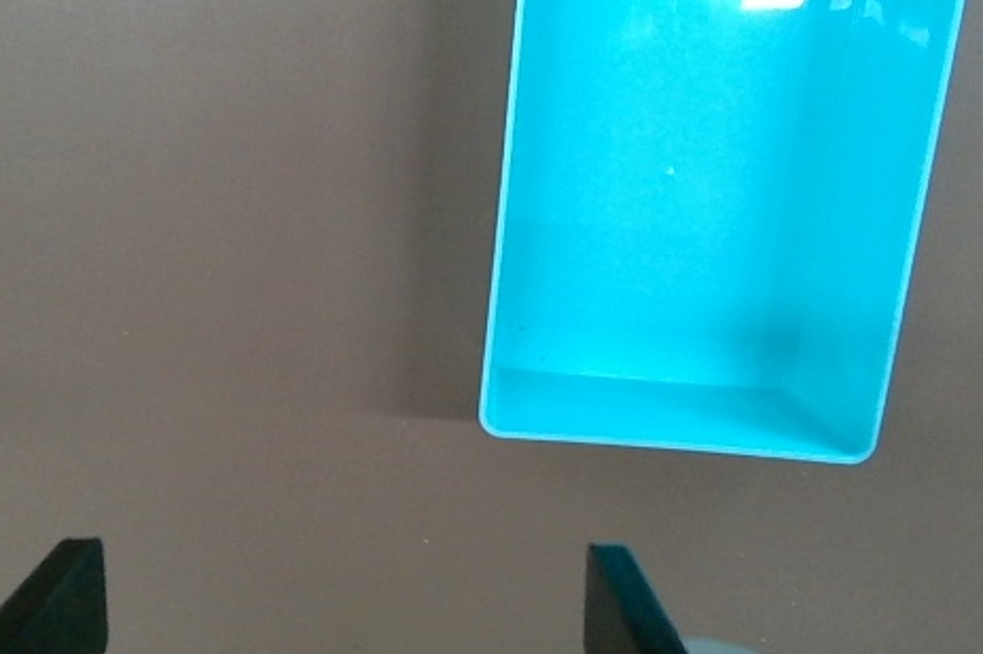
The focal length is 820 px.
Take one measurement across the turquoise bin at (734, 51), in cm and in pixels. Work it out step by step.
Actual size ≈ 25.0 cm
Edge pixels: (507, 149), (925, 188)
Apparent size = √((925 − 507)² + (188 − 149)²) = 420 px
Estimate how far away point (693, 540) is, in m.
0.618
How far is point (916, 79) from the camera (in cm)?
46.1
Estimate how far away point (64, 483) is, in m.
0.631
